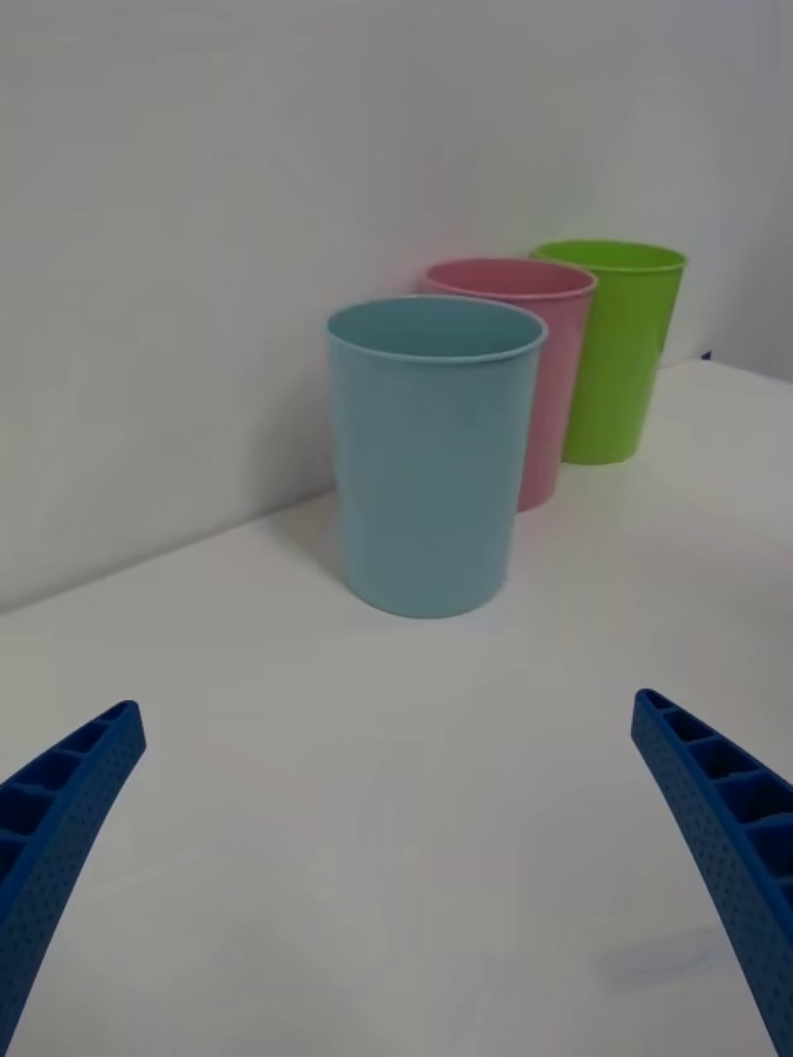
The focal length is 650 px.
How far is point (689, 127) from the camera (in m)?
0.806
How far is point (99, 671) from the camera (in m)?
0.495
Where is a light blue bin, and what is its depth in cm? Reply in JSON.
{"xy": [430, 426], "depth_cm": 44.2}
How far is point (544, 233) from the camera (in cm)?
74.0
